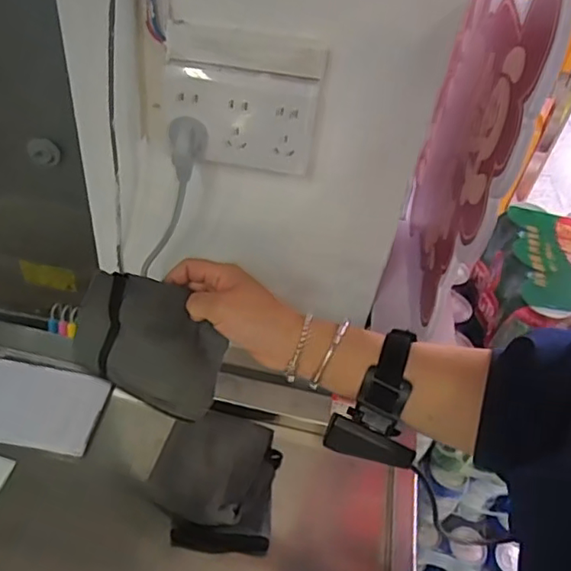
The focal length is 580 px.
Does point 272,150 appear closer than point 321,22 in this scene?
No

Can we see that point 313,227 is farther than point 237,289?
Yes

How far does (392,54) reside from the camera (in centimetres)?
48.2

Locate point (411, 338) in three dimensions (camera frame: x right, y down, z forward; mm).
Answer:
(100, 42, 473)

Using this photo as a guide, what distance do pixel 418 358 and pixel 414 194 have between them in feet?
1.252

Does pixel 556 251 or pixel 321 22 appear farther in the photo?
pixel 556 251

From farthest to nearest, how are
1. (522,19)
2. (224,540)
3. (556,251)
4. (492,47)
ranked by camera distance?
(556,251), (224,540), (492,47), (522,19)

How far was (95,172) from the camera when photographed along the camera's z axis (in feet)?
1.983

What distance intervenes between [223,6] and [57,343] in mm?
452

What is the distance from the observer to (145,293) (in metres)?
0.471

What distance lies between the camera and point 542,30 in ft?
1.293

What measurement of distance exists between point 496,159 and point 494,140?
0.093ft

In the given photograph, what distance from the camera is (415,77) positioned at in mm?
514

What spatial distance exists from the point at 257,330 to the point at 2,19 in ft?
5.780

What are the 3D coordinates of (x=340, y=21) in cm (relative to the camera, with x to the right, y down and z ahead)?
(4.2, -20.5, 44.2)

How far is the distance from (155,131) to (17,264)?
781 millimetres

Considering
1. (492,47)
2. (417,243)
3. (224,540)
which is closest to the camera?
(492,47)

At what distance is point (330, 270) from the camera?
656 millimetres

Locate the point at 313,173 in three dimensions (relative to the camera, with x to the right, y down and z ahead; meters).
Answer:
(0.027, -0.111, 0.569)

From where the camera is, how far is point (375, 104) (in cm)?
54.3

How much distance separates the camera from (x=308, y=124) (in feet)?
1.653

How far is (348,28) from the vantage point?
448 mm

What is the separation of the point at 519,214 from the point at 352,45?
0.339 meters
